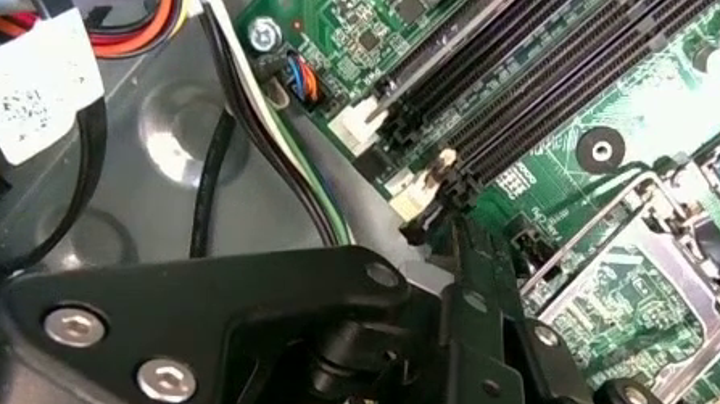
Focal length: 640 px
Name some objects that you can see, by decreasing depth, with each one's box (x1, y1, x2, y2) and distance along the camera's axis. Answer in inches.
1. black cable: [190, 109, 237, 259], 6.7 in
2. black cable: [201, 16, 341, 246], 5.8 in

